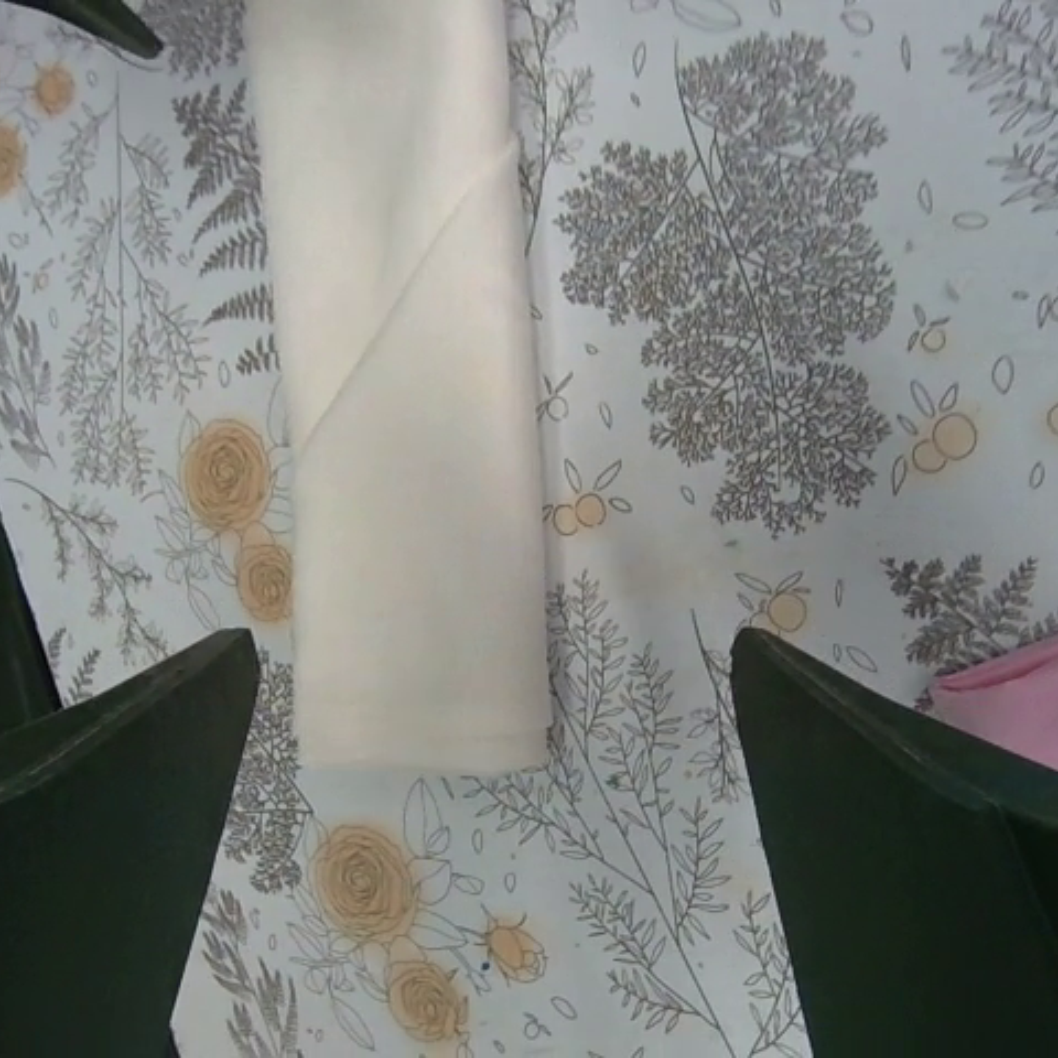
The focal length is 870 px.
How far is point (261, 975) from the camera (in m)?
0.305
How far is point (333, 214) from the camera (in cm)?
26.4
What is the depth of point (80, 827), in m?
0.088
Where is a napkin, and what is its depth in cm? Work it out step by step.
Location: (393, 203)
Opposite edges: (285, 393), (533, 374)
Size in pixels = sqrt((533 - 285)^2 + (393 - 374)^2) = 249 px
Physical size: about 7.7 cm
Depth = focal length * physical size / size in pixels = 870 * 7.7 / 249 = 26.9 cm
